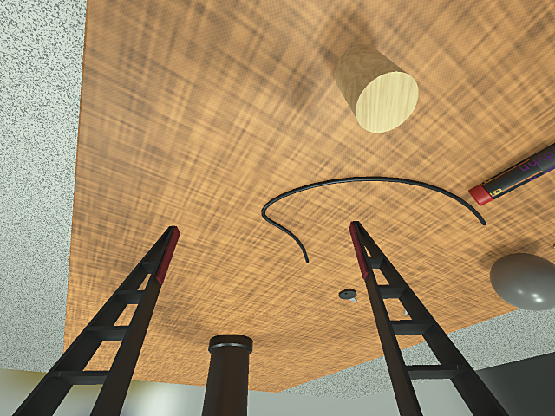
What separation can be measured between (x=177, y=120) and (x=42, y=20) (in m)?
0.871

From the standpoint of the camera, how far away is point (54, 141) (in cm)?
92.4

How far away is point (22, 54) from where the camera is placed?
727mm

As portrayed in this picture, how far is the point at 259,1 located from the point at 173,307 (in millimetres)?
412

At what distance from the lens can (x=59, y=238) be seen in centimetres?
131.4

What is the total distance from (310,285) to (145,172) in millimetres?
261

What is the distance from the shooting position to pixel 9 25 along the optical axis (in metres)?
0.680

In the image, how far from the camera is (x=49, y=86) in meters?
0.790

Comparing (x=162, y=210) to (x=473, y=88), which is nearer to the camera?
(x=473, y=88)

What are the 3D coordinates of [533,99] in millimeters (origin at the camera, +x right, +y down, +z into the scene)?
(185, -78, 179)

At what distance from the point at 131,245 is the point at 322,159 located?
0.771 feet

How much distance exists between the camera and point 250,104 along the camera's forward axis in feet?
0.578

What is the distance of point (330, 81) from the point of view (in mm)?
167

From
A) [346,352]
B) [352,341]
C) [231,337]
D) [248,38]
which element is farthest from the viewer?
[346,352]

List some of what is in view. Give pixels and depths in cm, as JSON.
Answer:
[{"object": "key", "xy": [348, 295], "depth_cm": 37.7}, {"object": "ball", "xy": [525, 281], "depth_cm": 27.6}, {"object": "marker", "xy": [515, 176], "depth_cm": 21.0}, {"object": "cylinder", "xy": [375, 88], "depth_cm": 11.8}]

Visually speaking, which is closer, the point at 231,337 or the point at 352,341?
the point at 231,337

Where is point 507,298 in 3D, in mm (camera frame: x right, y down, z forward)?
(273, 108, 294)

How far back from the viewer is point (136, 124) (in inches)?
7.26
